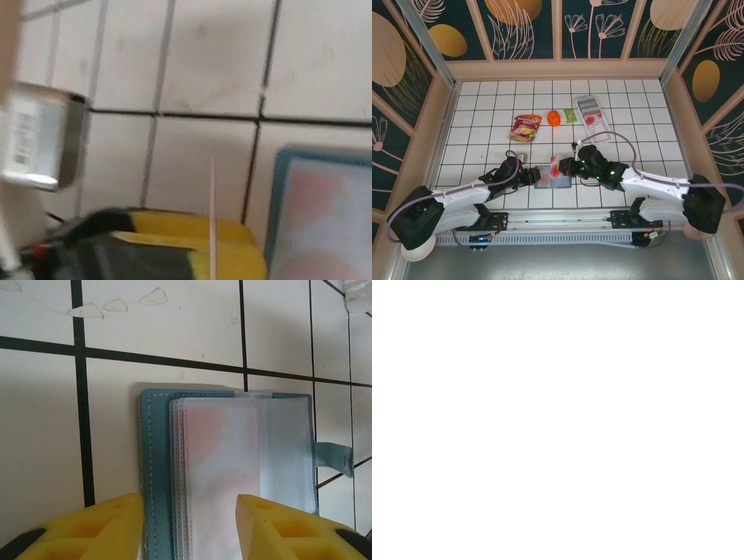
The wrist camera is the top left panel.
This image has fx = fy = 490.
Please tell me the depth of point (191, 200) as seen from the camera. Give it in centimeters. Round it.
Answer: Point (191, 200) sits about 30 centimeters away.
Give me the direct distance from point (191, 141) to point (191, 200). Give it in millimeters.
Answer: Around 37 millimeters.
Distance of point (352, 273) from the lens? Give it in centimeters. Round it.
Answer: Roughly 19 centimeters.
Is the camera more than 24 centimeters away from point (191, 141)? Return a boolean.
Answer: true
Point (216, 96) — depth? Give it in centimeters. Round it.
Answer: 29 centimeters.
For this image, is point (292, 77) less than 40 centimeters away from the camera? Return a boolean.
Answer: true
